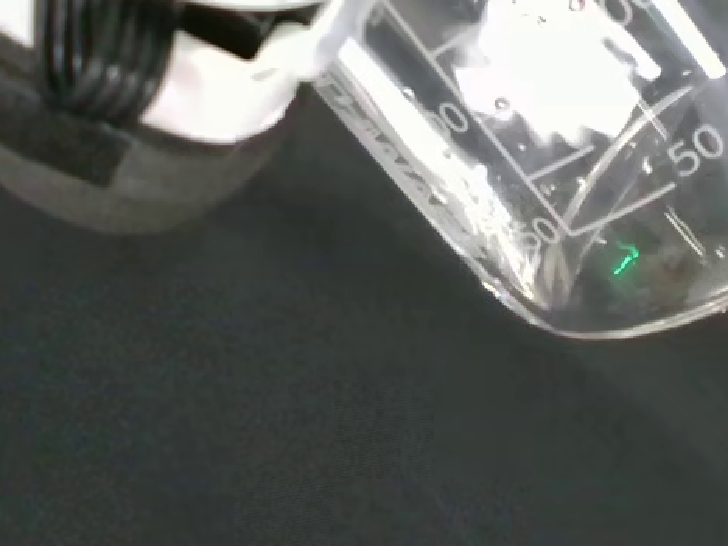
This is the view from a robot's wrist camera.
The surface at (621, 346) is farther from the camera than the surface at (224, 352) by 6.4 cm.
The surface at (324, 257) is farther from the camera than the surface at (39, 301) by 3.9 cm.
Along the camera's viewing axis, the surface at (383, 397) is 26.4 cm out.
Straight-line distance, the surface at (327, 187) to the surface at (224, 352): 5.7 cm.
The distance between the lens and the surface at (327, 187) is 26.7 cm.
